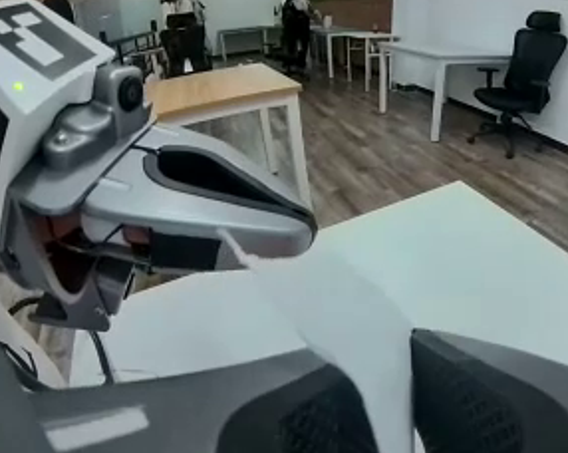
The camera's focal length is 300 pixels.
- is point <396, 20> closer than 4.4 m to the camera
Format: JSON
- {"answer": true}
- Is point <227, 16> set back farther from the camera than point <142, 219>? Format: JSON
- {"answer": true}
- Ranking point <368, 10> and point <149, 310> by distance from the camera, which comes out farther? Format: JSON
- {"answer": "point <368, 10>"}
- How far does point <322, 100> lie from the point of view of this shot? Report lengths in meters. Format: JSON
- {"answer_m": 3.31}
